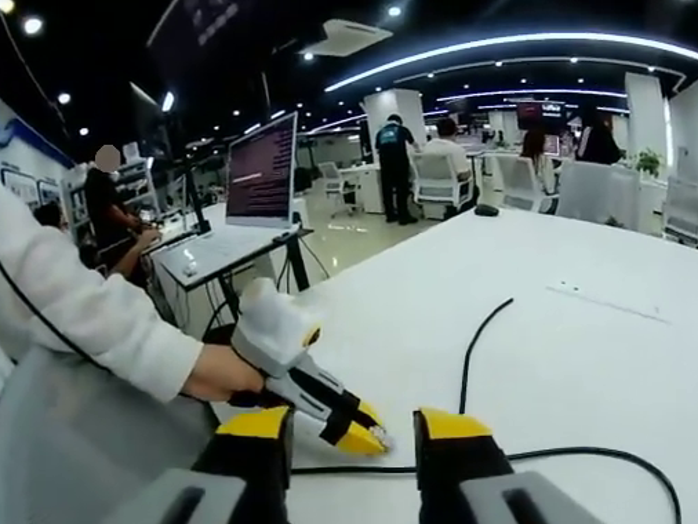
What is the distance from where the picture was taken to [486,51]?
355.9 cm

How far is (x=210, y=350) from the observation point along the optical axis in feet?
0.815

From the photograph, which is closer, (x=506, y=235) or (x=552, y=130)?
(x=506, y=235)

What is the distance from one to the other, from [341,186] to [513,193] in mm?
2900

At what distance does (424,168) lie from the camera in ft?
8.776

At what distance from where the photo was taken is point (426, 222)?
3525 mm

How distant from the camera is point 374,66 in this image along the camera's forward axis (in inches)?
163.99

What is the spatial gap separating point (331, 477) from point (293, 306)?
7.17 inches

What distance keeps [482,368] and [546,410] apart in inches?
4.36

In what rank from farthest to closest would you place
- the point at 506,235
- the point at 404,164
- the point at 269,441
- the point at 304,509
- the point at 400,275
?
the point at 404,164
the point at 506,235
the point at 400,275
the point at 304,509
the point at 269,441

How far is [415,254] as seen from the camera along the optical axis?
76.2 cm

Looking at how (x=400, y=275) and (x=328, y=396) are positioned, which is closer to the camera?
(x=328, y=396)

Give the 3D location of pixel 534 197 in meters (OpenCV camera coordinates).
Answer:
(1.480, -0.547, 1.962)

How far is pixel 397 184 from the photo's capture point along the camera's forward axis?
3.522 meters

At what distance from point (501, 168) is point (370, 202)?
2.349 metres

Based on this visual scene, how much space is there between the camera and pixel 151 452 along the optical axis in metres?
0.178

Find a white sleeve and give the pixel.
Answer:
(72,297)

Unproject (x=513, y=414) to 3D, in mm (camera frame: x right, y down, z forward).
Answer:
(187, 171, 258)
